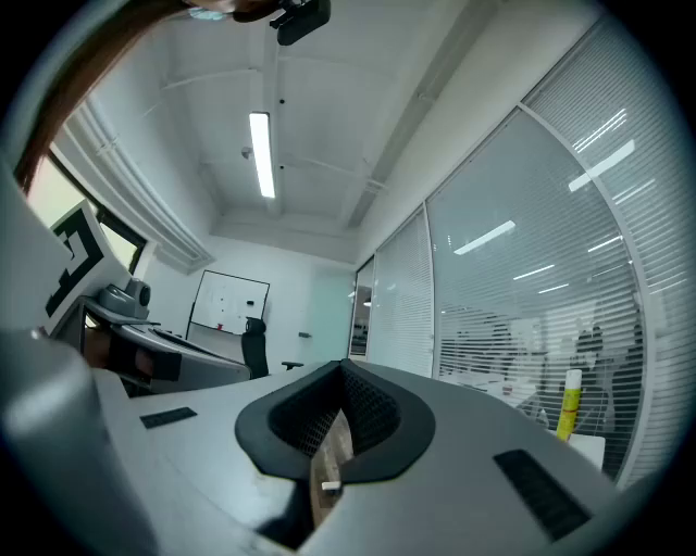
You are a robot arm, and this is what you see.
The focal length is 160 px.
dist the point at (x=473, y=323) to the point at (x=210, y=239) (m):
4.01
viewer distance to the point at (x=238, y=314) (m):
2.24
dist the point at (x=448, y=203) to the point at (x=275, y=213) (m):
3.00
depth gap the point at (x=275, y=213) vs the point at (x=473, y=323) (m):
2.24
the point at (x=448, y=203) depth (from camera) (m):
1.11
